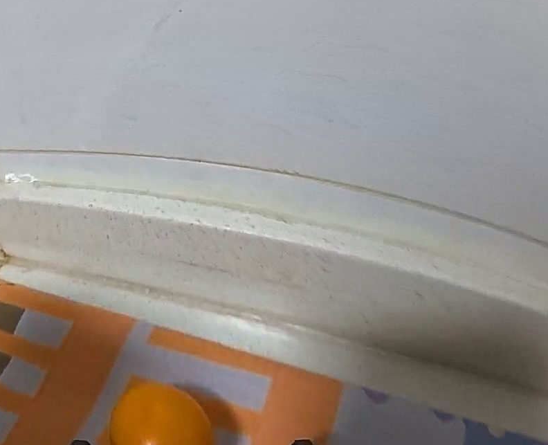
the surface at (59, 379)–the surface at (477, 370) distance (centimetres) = 17.3
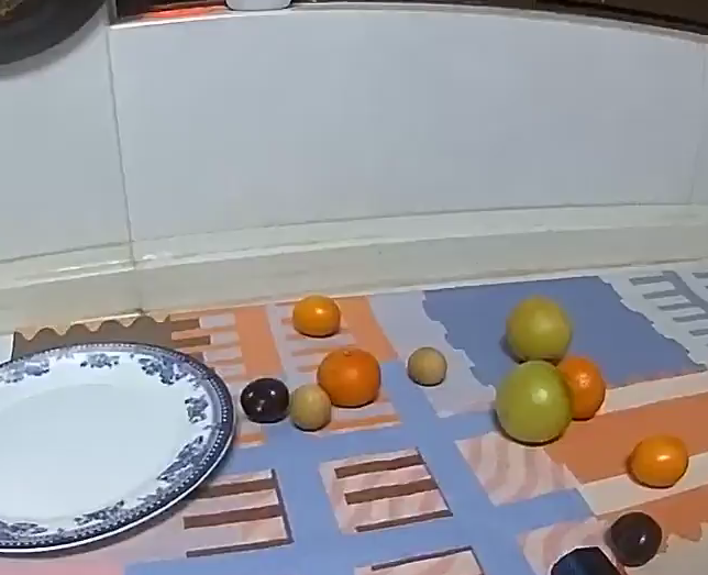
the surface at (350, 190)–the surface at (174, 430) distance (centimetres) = 27.7
